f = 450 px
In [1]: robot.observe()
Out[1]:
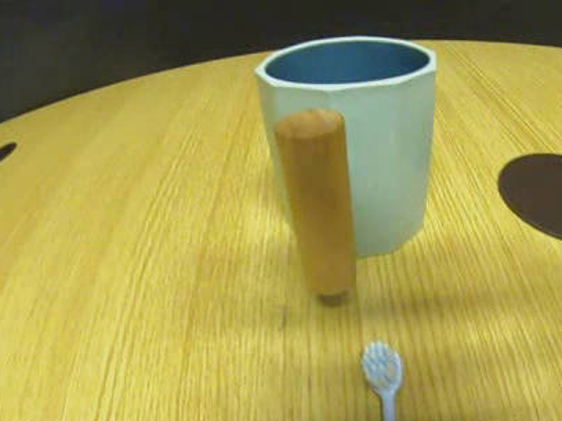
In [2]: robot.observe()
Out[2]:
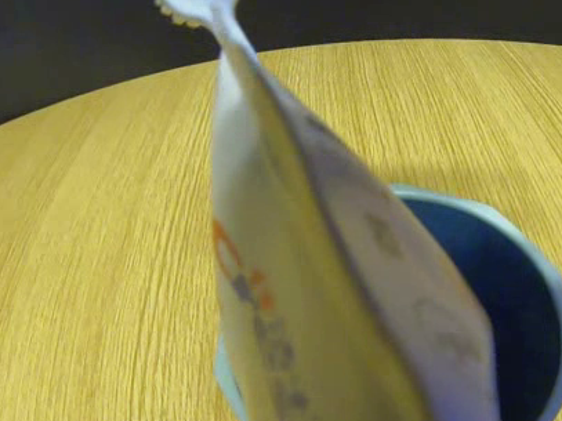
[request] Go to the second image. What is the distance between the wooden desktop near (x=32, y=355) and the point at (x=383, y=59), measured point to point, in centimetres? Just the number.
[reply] 40.3
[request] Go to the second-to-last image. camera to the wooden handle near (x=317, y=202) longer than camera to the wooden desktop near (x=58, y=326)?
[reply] No
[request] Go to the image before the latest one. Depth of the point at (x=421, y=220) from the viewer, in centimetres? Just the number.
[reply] 23.6
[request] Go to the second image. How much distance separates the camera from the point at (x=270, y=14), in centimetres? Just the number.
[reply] 35.0
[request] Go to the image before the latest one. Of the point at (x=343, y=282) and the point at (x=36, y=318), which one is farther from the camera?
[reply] point at (x=36, y=318)
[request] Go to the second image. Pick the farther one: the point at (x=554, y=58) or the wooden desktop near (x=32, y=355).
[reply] point at (x=554, y=58)
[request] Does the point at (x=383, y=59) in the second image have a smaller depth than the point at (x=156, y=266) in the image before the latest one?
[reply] No
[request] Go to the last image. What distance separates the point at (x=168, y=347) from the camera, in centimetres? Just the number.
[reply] 24.6
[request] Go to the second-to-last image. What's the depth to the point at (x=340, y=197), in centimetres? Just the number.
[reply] 16.9
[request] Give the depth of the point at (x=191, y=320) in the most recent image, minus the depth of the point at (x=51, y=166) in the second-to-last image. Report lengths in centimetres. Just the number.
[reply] -15.7
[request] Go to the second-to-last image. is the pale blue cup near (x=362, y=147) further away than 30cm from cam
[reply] No
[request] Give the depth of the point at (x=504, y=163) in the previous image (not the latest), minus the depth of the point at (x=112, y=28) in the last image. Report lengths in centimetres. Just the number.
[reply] -6.9
